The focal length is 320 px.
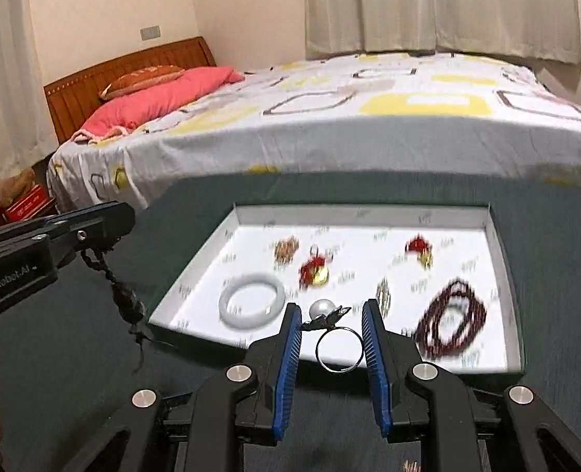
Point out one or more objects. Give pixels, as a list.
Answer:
- pearl ring [336, 343]

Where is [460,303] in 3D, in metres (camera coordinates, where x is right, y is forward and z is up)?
(0.149, 0.249, -0.061)

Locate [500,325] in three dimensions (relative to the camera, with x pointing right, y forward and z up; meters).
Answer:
(0.174, 0.217, -0.077)

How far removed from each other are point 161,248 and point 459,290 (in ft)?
1.292

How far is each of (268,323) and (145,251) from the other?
0.264 meters

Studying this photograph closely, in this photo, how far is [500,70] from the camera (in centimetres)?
96.5

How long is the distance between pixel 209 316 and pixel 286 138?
1.355ft

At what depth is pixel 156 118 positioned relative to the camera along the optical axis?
3.937 ft

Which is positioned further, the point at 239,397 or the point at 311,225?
the point at 311,225

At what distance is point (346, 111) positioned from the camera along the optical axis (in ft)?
1.931

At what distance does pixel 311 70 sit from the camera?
1.364 m

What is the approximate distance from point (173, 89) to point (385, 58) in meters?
1.084

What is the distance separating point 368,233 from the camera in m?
0.362

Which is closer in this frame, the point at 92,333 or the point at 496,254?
the point at 496,254

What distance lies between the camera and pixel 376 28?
1.476 metres

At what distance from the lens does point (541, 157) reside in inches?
15.53

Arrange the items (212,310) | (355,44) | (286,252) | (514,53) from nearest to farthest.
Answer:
(212,310) < (286,252) < (514,53) < (355,44)

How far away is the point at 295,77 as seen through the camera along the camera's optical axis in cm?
124.1
